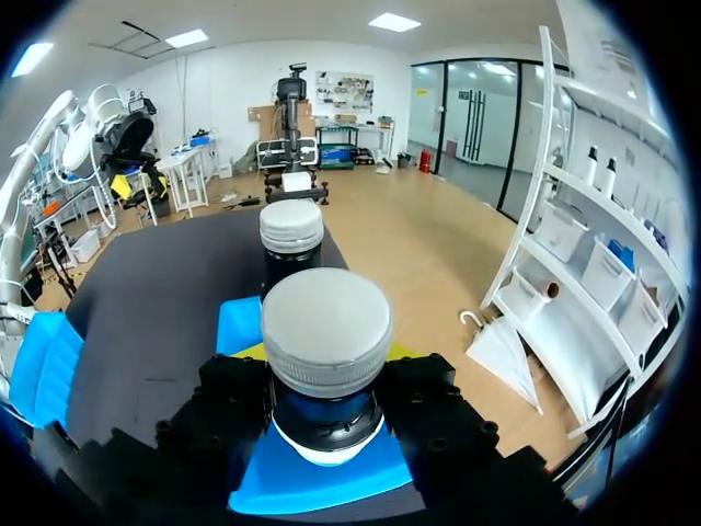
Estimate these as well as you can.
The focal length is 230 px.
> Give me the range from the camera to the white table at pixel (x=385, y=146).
~4.148 m
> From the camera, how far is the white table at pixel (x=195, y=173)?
~2.297 m
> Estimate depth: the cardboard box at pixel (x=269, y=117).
~3.140 m
